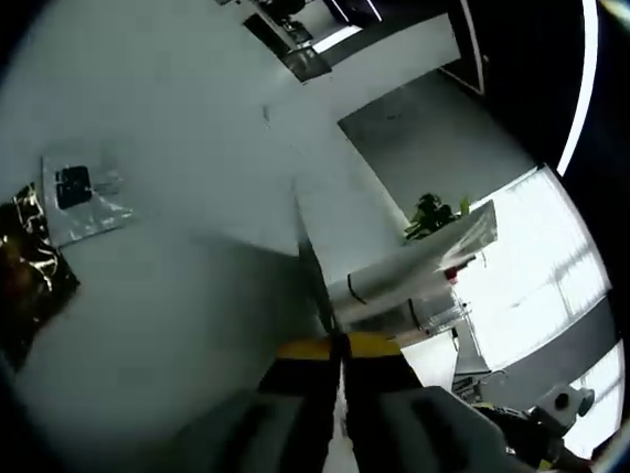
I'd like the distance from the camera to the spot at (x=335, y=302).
0.22 m.
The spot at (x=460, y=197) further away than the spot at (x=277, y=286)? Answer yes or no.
Yes.
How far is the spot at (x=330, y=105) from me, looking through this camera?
2.55 m.
